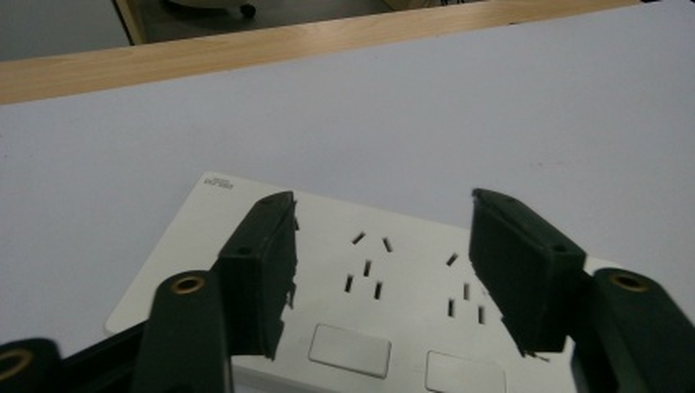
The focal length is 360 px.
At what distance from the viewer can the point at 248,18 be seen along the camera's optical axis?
157.1cm

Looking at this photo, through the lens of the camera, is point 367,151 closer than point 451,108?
Yes

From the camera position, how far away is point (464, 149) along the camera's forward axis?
9.75 inches

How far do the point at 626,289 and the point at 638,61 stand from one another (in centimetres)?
40.4

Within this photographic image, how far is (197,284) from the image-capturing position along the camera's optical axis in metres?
0.067

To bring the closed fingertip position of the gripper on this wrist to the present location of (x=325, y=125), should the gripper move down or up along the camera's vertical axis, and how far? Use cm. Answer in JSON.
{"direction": "up", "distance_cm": 5.8}

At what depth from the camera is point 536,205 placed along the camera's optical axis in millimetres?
222

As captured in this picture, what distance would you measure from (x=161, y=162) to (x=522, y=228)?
0.681 ft

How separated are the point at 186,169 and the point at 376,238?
4.99 inches

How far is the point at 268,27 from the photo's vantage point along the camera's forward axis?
1544 mm

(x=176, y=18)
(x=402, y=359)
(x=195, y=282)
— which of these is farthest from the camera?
(x=176, y=18)

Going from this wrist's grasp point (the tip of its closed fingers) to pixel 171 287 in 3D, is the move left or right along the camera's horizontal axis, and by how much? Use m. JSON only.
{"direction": "left", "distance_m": 0.042}

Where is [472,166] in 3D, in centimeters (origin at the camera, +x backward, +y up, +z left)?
(-23.8, 2.1, -8.4)

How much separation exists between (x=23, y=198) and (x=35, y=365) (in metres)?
0.192

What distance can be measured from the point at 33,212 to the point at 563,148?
13.17 inches

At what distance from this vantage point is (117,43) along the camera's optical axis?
1.131m

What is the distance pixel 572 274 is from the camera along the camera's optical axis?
0.068 meters

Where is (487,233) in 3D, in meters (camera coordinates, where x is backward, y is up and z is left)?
(-0.091, -0.009, -0.036)

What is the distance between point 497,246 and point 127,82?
0.316 metres

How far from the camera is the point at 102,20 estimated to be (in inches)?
42.04

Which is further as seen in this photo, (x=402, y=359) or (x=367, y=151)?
(x=367, y=151)

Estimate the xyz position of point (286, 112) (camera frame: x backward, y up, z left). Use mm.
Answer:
(-256, 61, 45)

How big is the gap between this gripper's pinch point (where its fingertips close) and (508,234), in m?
0.042

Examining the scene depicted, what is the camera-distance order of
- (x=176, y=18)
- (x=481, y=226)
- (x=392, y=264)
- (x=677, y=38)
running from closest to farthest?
1. (x=481, y=226)
2. (x=392, y=264)
3. (x=677, y=38)
4. (x=176, y=18)

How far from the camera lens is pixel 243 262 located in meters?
0.067

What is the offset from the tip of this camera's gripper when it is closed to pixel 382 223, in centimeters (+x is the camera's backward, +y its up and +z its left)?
(-5.8, -0.5, -0.7)

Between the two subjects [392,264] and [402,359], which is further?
[392,264]
